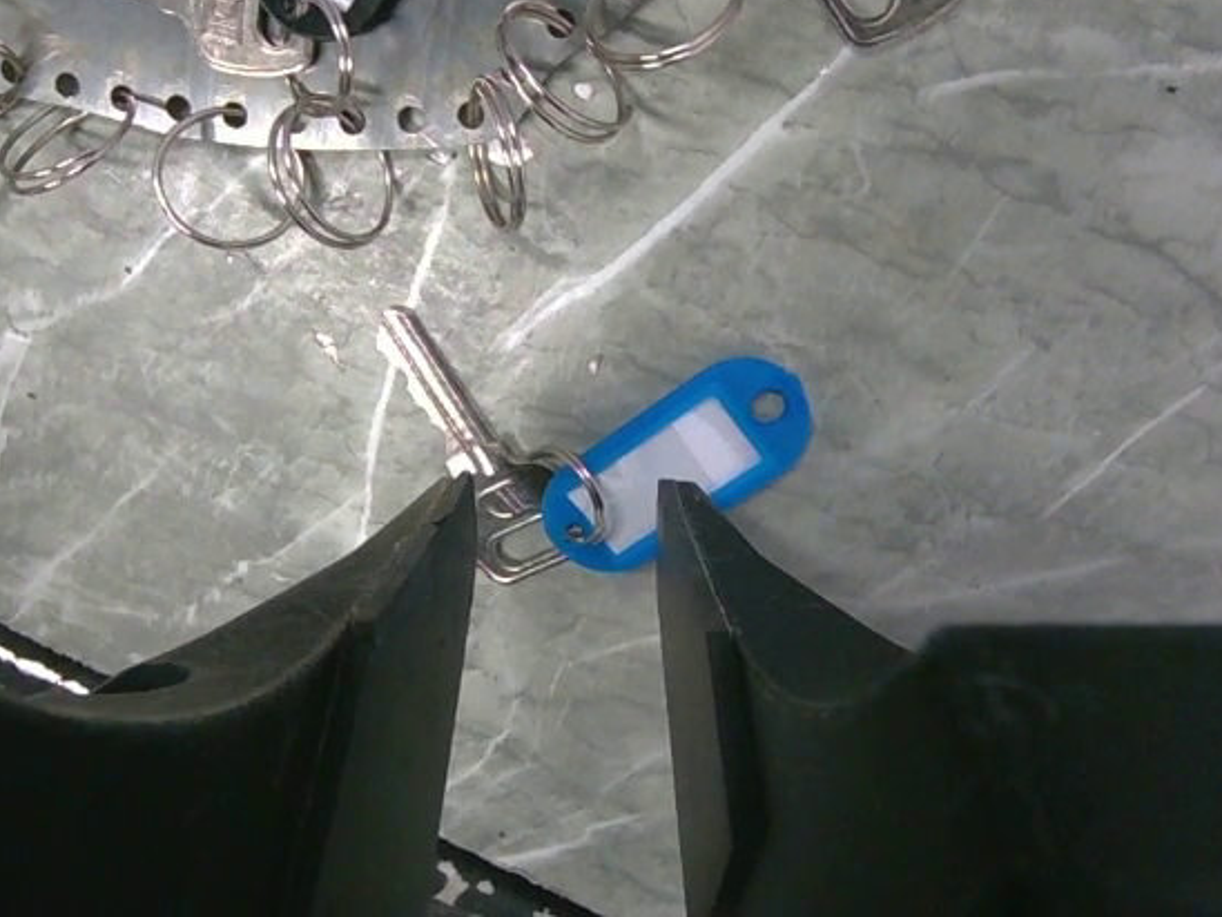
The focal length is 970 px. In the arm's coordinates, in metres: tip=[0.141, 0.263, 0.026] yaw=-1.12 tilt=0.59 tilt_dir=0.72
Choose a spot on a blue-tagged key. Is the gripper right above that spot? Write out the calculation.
Blue-tagged key: at (721, 436)
Going straight down, the gripper lands at: (585, 461)
Error right in the image ≈ 0.023 m
Error up in the image ≈ 0.006 m
Image right, in the arm's axes = (cos(yaw), sin(yaw)) = (cos(-1.12), sin(-1.12)) = (0.436, -0.900)
Image up, in the arm's axes = (-sin(yaw), cos(yaw)) = (0.900, 0.436)
Move = error right × image right + error up × image up = 0.023 × (0.436, -0.900) + 0.006 × (0.900, 0.436) = (0.015, -0.018) m
New position = tip + move = (0.141, 0.263) + (0.015, -0.018) = (0.156, 0.245) m
Distance to move = √(0.015² + (-0.018)²) = 0.023 m
Lined up (within 0.02 m)? 0.023 ≥ 0.02, so no
